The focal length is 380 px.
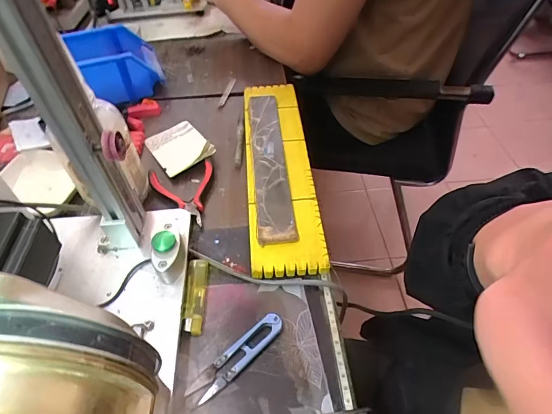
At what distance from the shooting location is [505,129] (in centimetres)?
142.7

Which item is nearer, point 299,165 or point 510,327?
point 510,327

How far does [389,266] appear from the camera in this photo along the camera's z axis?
1119 millimetres

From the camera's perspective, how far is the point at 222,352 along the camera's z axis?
34.0 centimetres

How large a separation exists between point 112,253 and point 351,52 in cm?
52.5

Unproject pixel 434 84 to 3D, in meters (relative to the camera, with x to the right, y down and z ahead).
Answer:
(0.272, -0.211, 0.647)

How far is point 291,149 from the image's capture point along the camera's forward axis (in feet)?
1.639

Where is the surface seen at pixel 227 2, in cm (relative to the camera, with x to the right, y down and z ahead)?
(-8.6, -36.5, 67.2)

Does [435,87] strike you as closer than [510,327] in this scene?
No

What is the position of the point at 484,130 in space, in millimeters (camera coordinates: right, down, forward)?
(775, -285, 1400)

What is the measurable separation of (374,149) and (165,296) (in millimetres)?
608

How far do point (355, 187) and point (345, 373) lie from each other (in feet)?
3.292

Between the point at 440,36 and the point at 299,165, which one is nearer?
the point at 299,165

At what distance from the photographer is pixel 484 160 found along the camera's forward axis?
1.435 meters

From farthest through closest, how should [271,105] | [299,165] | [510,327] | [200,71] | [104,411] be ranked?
[200,71], [271,105], [299,165], [104,411], [510,327]

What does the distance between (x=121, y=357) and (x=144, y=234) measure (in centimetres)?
25.6

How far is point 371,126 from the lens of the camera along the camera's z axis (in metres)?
0.773

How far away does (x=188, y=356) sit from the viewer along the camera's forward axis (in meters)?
0.343

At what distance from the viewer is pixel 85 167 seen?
313mm

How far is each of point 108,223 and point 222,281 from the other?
0.413 feet

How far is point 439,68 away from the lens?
2.701 ft

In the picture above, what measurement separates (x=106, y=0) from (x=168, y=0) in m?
0.114

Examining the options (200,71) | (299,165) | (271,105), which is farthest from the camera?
(200,71)
